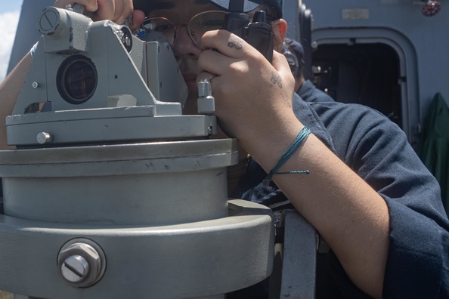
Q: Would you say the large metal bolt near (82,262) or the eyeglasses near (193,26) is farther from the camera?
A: I think the eyeglasses.
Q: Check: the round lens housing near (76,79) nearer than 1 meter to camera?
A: yes
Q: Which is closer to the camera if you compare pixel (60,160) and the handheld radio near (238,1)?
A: Pixel (60,160) is nearer the lens.
